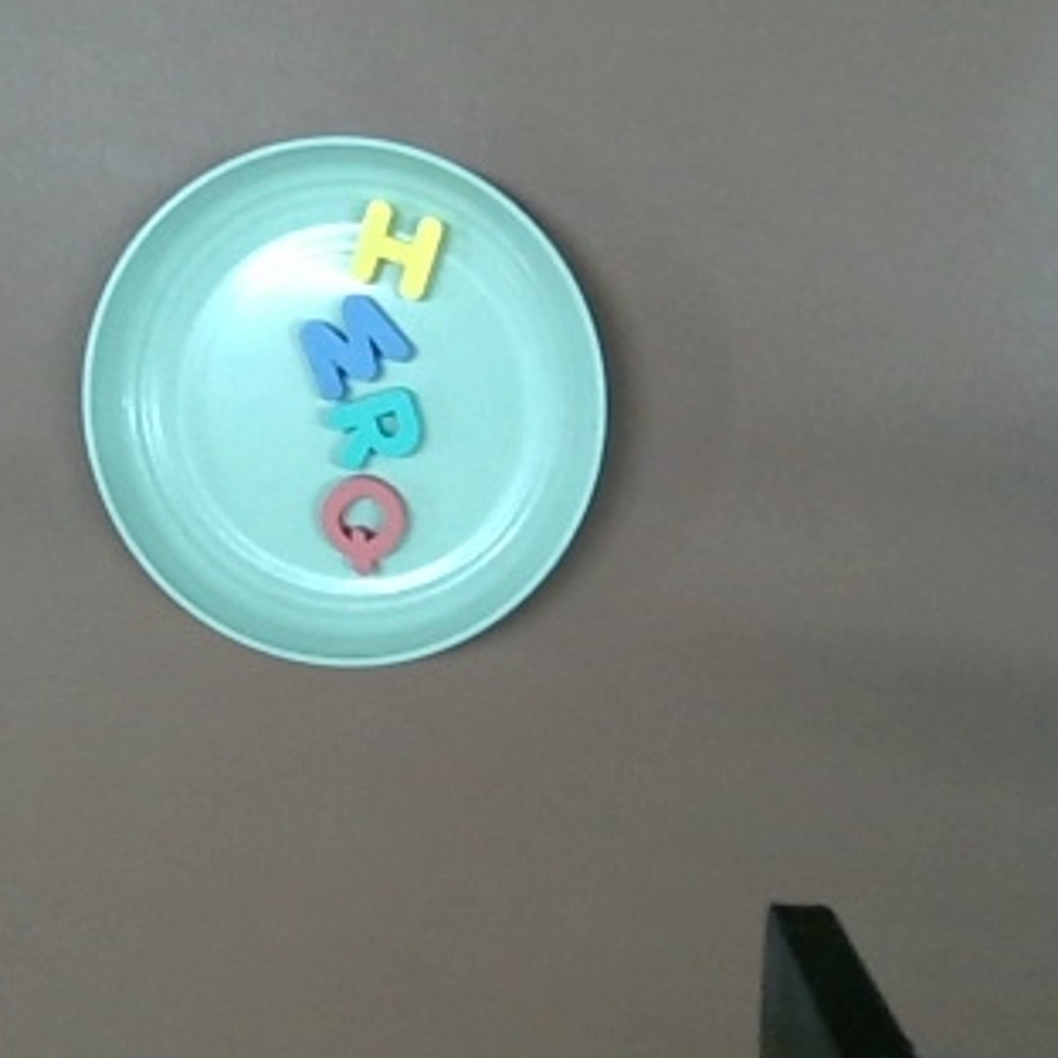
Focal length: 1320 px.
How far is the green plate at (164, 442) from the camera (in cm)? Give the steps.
Actual span ~ 19.9 cm
Edge pixels: (345, 140), (345, 666)
Apparent span = 666 - 140 = 526 px
Depth = focal length * actual span / apparent span = 1320 * 19.9 / 526 = 49.9 cm
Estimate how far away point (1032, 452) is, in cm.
49.6
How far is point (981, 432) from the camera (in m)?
0.497
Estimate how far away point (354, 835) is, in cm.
54.4
